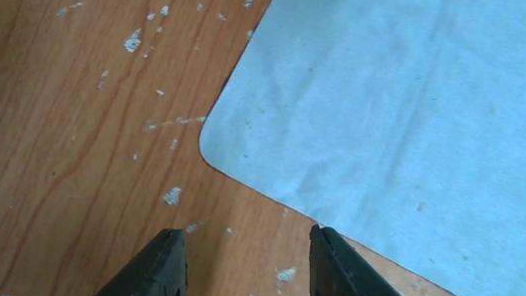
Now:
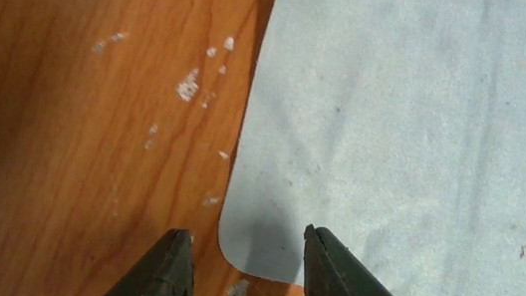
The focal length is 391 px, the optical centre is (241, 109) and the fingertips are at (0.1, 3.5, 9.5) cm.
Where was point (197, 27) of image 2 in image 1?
out of view
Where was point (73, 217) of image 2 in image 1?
[38, 141]
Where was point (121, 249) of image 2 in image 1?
[77, 165]
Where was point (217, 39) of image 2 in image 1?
[155, 7]
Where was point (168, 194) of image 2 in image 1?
[116, 123]
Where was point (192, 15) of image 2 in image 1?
out of view
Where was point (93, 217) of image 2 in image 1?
[55, 141]
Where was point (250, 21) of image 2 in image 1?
out of view
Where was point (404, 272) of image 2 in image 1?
[331, 198]
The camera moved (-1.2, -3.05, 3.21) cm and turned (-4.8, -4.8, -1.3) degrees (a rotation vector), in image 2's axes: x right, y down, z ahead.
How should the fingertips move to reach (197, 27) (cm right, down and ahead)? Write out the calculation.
Match in image 1: out of view, so can't triangulate
Depth ≈ 11.0 cm
Right of the camera = (x - centre x) × depth / focal length = (197 - 241) × 11.0 / 391 = -1.2 cm
Down from the camera = (y - centre y) × depth / focal length = (27 - 109) × 11.0 / 391 = -2.3 cm
Offset = (right, down, depth) - fingertips = (-1.2, -2.3, 11.0) - (0.1, 3.5, 9.5) = (-1.3, -5.8, 1.5) cm
Would the fingertips close on that exact spot? no
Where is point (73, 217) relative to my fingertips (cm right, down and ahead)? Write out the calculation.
Match in image 1: (38, 141)
Lens distortion: small
Without the rotation = (38, 141) rotated by (4.8, 4.8, 1.3) degrees = (78, 104)
Disparity in y = 104 - 217 = -113 px
Pixels from centre = 104 - 109 = -5 px
Depth = (focal length × move down - pixels from centre × move ahead) / disparity = (391 × (-3.05) - (-5) × 3.21) / (-113) = (-1192.55 - (-16.05)) / (-113) = -1176.5 / (-113) = 10.4 cm
Right of the camera = (x - centre x) × depth / focal length = (73 - 241) × 10.4 / 391 = -4.5 cm
Down from the camera = (y - centre y) × depth / focal length = (217 - 109) × 10.4 / 391 = 2.9 cm
Offset = (right, down, depth) - fingertips = (-4.5, 2.9, 10.4) - (0.1, 3.5, 9.5) = (-4.6, -0.6, 0.9) cm
Would the fingertips close on that exact spot? maybe
